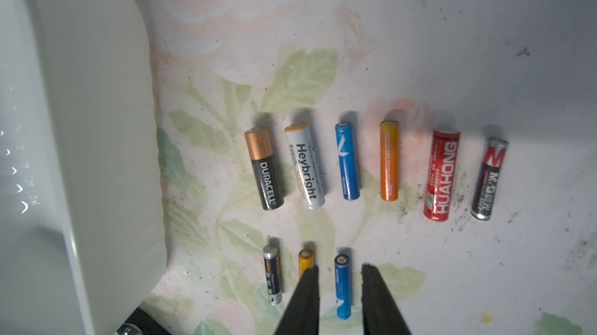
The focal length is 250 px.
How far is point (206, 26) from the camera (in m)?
0.150
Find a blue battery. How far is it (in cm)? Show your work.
Pixel: (342, 293)
Opposite edges: (342, 254), (344, 319)
Size in the image = √((344 - 342)² + (319 - 254)²) = 65 px
Actual size ≈ 4.7 cm
Depth = focal length · actual size / size in the image = 250 · 4.7 / 65 = 18.1 cm
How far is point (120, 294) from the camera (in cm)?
15.2
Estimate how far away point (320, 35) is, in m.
0.139
